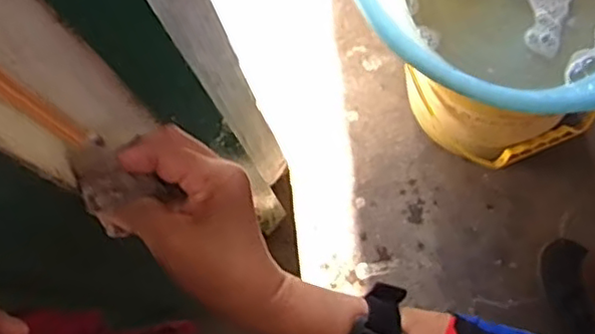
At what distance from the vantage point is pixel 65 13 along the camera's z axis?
13.15 inches

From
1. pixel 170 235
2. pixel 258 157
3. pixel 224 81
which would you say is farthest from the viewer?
pixel 258 157

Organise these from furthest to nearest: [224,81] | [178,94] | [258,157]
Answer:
[258,157]
[224,81]
[178,94]

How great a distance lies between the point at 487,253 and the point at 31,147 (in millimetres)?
628

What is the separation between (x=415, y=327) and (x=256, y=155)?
0.422m

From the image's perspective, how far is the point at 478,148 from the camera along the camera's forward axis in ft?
2.569

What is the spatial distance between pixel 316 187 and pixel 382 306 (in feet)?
1.634

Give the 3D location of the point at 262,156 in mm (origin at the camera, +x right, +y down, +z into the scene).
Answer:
(-39, -11, 788)

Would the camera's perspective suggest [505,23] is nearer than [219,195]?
No

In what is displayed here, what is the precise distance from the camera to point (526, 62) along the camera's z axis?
61.0 centimetres

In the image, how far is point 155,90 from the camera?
43.3cm

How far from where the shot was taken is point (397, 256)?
2.750 feet

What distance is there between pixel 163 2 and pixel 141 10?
0.080 metres

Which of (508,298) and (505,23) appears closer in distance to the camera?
(505,23)

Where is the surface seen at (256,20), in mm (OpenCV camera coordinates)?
(-57, -219, 997)

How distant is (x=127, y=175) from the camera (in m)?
0.369

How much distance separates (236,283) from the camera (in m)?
0.365

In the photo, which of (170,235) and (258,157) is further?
(258,157)

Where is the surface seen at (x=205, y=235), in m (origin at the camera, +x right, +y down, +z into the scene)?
(-0.049, 0.038, 0.364)

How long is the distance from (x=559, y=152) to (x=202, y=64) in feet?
1.738

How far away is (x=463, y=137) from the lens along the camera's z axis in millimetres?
764

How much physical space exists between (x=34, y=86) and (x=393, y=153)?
0.597 meters

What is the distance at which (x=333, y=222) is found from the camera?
2.829 ft
